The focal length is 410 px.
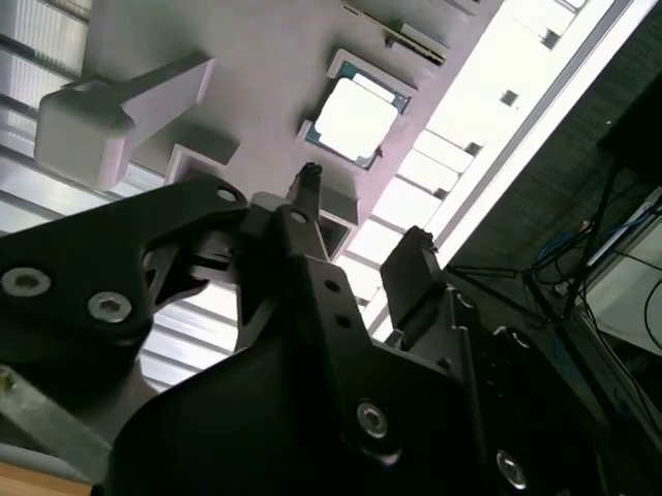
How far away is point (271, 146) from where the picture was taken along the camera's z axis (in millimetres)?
287

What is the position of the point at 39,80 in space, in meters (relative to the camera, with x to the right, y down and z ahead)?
(-0.196, -0.112, 0.274)

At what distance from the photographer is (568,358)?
60.49 inches

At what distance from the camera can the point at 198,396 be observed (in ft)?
0.202

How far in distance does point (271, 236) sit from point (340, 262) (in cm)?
24.2

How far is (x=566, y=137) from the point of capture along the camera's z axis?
3.643 ft

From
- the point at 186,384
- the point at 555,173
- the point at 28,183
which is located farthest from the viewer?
the point at 555,173

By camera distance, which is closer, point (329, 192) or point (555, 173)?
point (329, 192)

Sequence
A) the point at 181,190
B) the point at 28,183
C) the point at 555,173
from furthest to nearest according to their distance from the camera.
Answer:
1. the point at 555,173
2. the point at 28,183
3. the point at 181,190

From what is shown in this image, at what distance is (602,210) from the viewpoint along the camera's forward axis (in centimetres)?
111.5

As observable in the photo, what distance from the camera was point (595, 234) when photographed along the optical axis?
1077 mm

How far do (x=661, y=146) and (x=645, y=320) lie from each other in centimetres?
56.4

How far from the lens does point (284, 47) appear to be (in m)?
0.253

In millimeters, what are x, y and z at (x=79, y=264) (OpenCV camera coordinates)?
(-43, 3, 70)

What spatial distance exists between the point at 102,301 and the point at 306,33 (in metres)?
0.230

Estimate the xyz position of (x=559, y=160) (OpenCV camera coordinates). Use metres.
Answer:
(0.647, -0.240, 1.146)

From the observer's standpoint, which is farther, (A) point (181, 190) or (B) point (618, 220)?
(B) point (618, 220)

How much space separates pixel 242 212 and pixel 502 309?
1462mm

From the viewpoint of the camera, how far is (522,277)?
1.301 meters

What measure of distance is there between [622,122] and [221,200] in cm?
129.4

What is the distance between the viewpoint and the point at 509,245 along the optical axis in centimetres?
130.1

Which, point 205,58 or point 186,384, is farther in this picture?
point 205,58

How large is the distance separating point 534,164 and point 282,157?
3.517 feet
